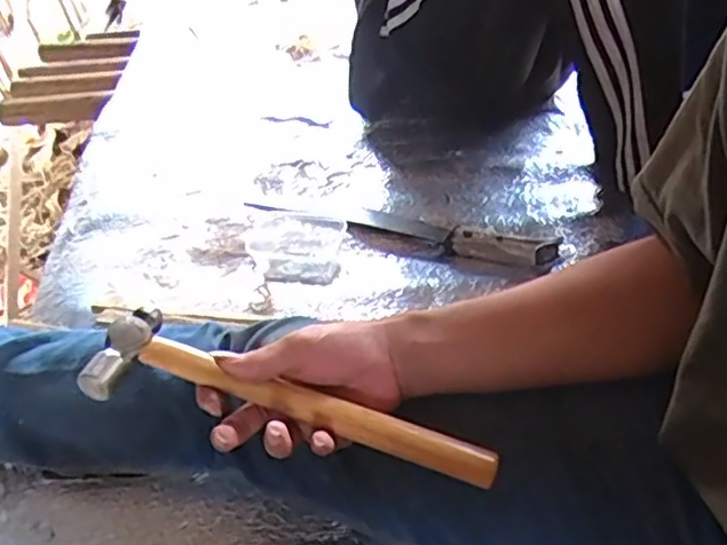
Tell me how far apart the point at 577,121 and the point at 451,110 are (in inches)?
7.73

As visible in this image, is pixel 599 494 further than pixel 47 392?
No

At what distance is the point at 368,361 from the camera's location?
1.554 ft

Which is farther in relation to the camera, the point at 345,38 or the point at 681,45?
the point at 345,38

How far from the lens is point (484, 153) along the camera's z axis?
95.6cm

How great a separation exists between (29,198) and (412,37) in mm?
1181

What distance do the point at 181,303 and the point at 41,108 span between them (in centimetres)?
63.5

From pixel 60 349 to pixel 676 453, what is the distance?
529mm

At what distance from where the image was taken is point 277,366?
0.457 m

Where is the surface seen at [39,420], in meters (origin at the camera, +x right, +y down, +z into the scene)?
(-0.296, 0.136, 0.640)

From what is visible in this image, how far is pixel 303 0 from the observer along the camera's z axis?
1438mm

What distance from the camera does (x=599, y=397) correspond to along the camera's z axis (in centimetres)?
47.7

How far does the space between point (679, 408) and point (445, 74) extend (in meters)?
0.639

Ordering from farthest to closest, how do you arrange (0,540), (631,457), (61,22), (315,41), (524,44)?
(61,22), (315,41), (524,44), (0,540), (631,457)

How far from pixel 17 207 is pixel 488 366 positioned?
1484 mm

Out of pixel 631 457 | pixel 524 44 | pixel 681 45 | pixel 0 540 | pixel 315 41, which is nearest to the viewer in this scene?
pixel 631 457

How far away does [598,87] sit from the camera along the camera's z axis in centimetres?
78.1

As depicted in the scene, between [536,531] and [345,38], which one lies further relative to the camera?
[345,38]

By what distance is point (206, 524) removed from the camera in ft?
1.934

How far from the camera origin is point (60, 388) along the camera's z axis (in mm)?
630

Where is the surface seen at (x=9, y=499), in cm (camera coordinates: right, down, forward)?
(-32.1, 20.6, 63.6)

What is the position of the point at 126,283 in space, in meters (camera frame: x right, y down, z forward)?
(-0.276, 0.013, 0.818)

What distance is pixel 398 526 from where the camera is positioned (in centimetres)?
49.8
